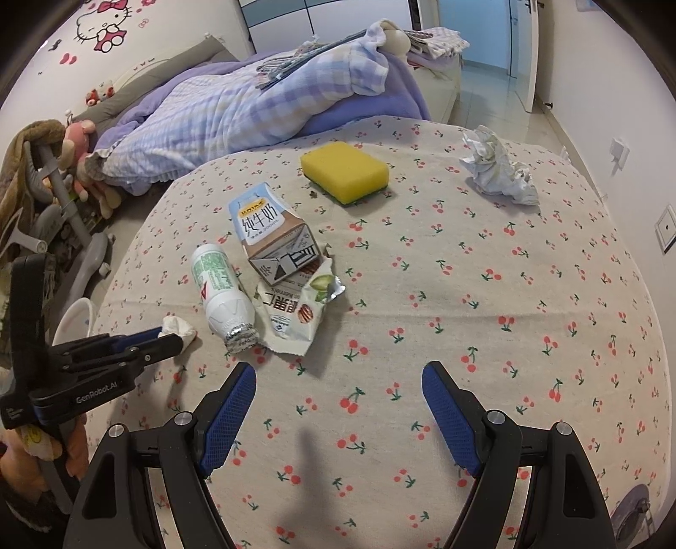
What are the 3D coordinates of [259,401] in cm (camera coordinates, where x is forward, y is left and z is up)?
(16.8, 5.7, -7.3)

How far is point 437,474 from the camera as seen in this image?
12.6 centimetres

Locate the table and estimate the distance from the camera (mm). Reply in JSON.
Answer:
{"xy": [528, 296], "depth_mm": 173}

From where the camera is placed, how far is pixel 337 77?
0.251 metres

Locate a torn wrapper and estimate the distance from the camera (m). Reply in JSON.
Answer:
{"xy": [295, 313], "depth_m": 0.178}

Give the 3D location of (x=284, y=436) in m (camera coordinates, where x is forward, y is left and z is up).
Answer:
(0.153, 0.037, -0.092)

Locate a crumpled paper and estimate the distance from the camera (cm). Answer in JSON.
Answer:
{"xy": [498, 169], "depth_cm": 19.9}

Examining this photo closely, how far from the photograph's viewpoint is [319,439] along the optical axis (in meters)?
0.149

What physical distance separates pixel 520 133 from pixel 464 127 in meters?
0.364

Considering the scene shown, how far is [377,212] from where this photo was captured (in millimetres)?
246

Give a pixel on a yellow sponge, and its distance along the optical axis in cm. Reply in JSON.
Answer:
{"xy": [344, 171], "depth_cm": 23.4}

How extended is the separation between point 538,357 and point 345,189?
0.218 m

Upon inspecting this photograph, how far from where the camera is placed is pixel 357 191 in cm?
23.5

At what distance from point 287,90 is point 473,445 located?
0.414 meters

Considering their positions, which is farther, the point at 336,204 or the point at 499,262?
the point at 336,204

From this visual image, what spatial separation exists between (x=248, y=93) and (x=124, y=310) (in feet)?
1.387

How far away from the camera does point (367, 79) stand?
0.248 metres

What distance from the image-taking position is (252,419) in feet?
0.531

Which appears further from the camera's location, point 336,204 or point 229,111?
point 229,111

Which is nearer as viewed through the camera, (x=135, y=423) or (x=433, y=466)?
(x=433, y=466)

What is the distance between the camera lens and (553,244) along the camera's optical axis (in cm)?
19.2
